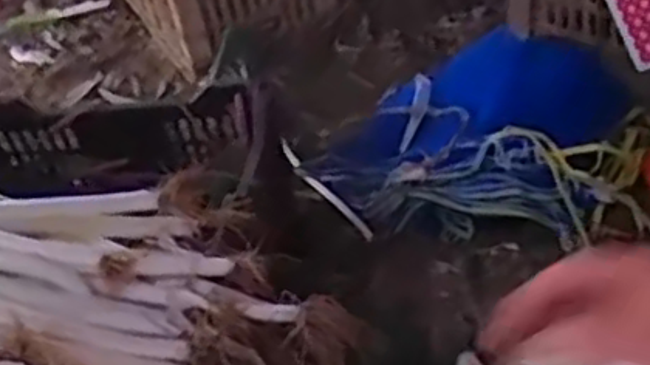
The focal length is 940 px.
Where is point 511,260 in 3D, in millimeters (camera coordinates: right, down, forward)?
(267, 112, 1333)

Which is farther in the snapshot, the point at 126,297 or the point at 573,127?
the point at 573,127

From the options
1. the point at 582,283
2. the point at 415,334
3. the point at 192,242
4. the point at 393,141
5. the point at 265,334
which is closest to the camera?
the point at 582,283

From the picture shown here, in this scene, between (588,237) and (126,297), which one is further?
(588,237)

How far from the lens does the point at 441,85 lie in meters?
1.44

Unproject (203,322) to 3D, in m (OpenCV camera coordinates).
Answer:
(-0.117, 0.136, 0.918)

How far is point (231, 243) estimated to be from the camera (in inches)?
41.49

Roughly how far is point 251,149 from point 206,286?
0.42m

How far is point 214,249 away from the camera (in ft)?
3.45

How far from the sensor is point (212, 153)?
54.12 inches

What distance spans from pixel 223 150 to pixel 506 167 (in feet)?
1.33

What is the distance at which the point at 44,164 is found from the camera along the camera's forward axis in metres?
1.39

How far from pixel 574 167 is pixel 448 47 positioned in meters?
0.59

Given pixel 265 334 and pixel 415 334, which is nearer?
pixel 265 334

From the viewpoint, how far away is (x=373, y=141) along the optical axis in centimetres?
147.1

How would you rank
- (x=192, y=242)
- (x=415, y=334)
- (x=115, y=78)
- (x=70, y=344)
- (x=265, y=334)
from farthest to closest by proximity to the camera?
(x=115, y=78)
(x=415, y=334)
(x=192, y=242)
(x=265, y=334)
(x=70, y=344)

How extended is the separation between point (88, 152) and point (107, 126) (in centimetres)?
6.2

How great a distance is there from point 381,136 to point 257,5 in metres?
0.50

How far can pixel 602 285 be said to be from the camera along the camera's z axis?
470 mm

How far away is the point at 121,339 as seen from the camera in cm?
87.8

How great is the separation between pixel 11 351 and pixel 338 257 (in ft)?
1.99

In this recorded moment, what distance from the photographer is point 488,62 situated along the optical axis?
1.42 meters

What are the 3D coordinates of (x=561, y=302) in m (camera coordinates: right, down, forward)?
(0.122, 0.062, 0.481)
